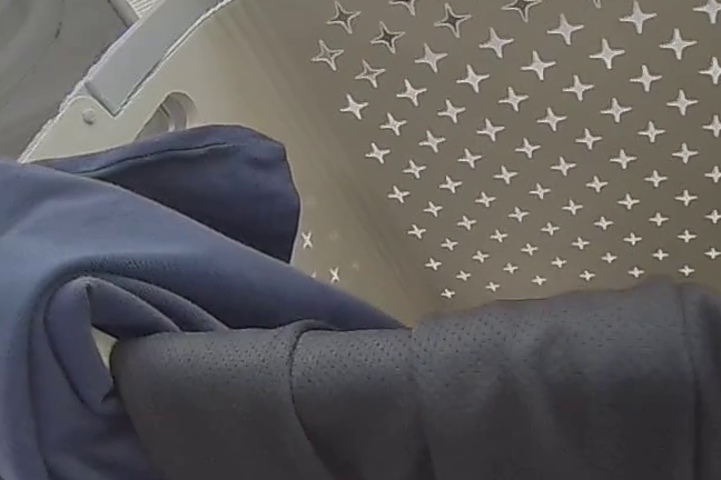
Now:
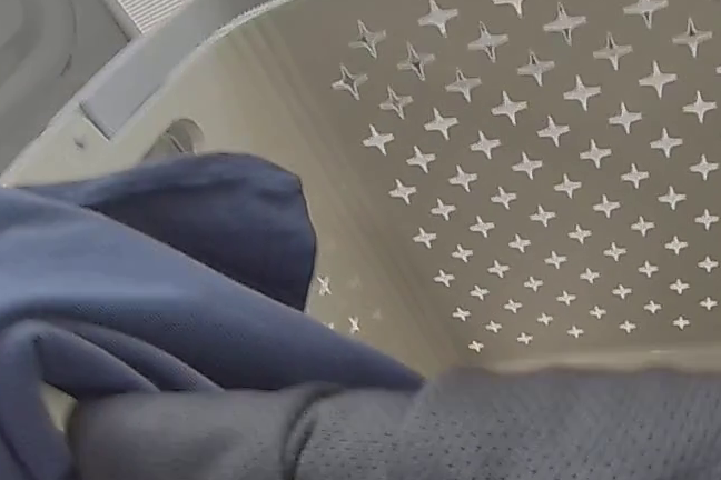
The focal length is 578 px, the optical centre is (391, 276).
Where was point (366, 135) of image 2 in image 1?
[344, 103]
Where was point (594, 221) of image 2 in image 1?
[553, 179]
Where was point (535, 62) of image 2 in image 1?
[495, 39]
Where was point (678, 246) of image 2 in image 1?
[630, 202]
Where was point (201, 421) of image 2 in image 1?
[218, 353]
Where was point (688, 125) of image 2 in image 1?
[636, 94]
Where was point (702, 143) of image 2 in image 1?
[649, 111]
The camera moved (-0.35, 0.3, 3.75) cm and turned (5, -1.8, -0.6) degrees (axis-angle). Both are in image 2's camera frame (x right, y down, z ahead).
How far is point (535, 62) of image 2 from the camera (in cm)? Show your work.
Match in image 1: (495, 39)
Lens distortion: too large to triangulate
Depth ≈ 28.3 cm
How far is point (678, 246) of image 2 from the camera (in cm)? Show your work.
Match in image 1: (630, 202)
Lens distortion: too large to triangulate
Depth ≈ 34.5 cm
